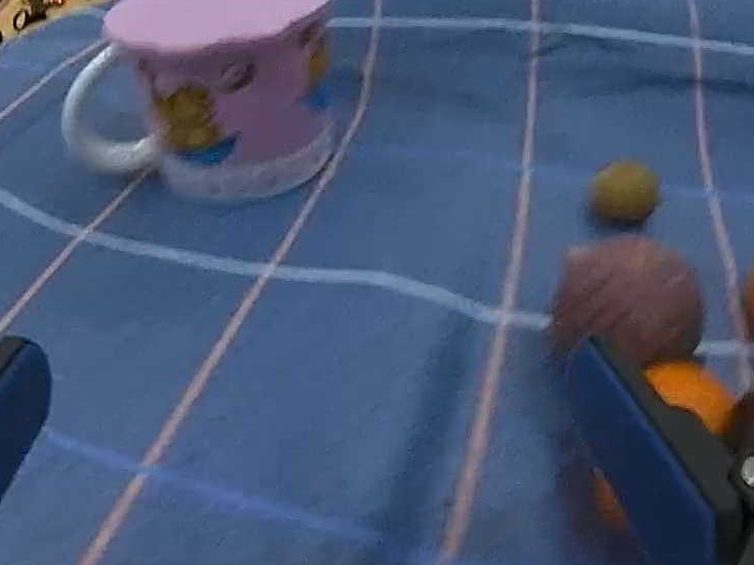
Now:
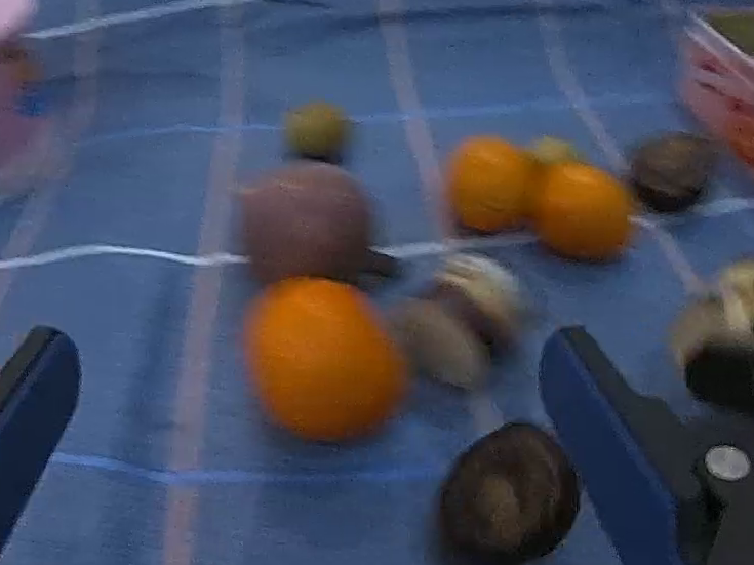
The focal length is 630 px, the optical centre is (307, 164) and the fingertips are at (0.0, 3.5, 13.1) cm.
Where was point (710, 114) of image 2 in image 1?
out of view
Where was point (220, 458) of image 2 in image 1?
[496, 550]
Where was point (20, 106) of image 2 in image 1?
[309, 97]
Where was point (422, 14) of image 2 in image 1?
[721, 84]
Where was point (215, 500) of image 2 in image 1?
out of view
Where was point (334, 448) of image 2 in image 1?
[621, 559]
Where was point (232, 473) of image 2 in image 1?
out of view
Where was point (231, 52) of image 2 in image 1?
[523, 84]
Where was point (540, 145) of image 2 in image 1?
out of view
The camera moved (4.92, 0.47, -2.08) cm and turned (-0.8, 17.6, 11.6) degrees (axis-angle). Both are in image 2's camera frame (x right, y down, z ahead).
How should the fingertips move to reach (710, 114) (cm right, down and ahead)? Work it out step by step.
In image 1: out of view, so can't triangulate
Estimated depth ≈ 27.7 cm
Right of the camera ≈ 20.9 cm
Down from the camera ≈ -2.6 cm
From the fingertips = (right, down, depth) - fingertips = (20.9, -2.6, 27.7) - (0.0, 3.5, 13.1) = (20.9, -6.1, 14.6) cm
Would closing now pinch that exact spot? no
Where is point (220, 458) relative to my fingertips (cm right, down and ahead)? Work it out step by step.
In image 1: (496, 550)
Lens distortion: too large to triangulate
Estimated depth ≈ 16.9 cm
Right of the camera ≈ -2.6 cm
Down from the camera ≈ 8.6 cm
From the fingertips = (right, down, depth) - fingertips = (-2.6, 8.6, 16.9) - (0.0, 3.5, 13.1) = (-2.6, 5.1, 3.8) cm
Would closing now pinch that exact spot? no
